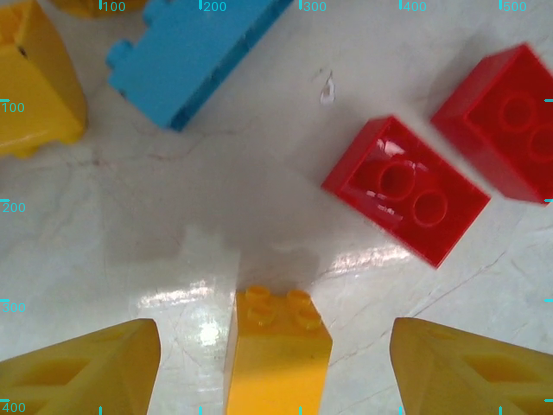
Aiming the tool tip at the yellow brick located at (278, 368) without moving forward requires 0cm right and 2cm down.
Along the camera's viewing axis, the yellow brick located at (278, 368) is 11cm out.
